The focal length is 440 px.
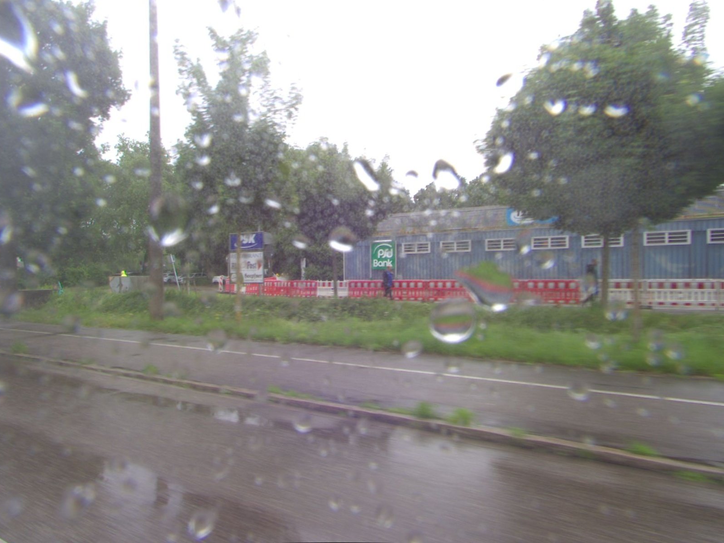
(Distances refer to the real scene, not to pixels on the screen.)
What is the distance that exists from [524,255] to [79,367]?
90.6 ft

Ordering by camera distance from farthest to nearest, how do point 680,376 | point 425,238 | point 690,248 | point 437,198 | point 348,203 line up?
1. point 437,198
2. point 425,238
3. point 690,248
4. point 348,203
5. point 680,376

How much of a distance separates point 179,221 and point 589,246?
2409 cm

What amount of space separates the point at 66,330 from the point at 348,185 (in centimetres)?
1117

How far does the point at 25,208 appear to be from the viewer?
15.0 meters

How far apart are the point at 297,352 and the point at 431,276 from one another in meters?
25.4

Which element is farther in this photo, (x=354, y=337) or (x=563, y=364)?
(x=354, y=337)

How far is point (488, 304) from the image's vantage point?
16.7 m

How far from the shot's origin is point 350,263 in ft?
118

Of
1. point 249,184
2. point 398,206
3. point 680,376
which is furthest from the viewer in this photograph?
point 398,206

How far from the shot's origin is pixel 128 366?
24.0ft

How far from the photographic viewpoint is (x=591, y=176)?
685cm

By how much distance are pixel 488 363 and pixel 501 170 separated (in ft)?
10.9

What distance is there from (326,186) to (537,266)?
59.3 feet

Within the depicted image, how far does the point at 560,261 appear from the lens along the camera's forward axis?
29.0 metres

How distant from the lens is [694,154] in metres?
6.72

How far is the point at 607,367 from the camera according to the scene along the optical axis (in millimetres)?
6967

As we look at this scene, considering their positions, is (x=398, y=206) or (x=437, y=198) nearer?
(x=398, y=206)

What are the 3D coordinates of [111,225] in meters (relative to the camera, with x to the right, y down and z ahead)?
(-35.19, -6.20, 60.51)

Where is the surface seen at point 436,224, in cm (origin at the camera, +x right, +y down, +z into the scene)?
(575, -350, 3486)

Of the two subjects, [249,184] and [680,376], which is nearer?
[680,376]

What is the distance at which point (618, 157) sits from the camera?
6.99 metres

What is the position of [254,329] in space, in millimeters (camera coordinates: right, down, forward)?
(-2596, 1348, 10534)
